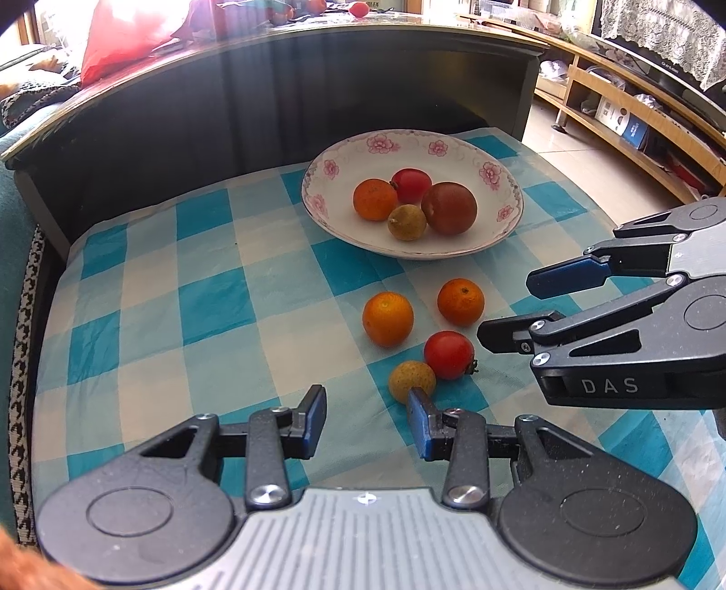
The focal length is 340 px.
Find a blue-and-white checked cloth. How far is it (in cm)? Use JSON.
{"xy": [215, 300], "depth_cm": 22.8}
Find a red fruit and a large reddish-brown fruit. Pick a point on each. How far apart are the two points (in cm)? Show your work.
Red fruit: at (447, 351), depth ≈ 18.4 cm
Large reddish-brown fruit: at (447, 204), depth ≈ 23.0 cm
Difference across the image ≈ 10.1 cm
Depth difference = 23.0 - 18.4 = 4.6 cm
Total distance = sqrt(difference across the image^2 + depth difference^2) = sqrt(10.1^2 + 4.6^2) = 11.1 cm
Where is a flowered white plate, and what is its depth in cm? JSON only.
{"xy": [376, 154], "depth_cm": 30.7}
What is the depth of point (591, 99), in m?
0.90
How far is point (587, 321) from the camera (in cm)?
10.4
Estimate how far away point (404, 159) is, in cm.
30.9
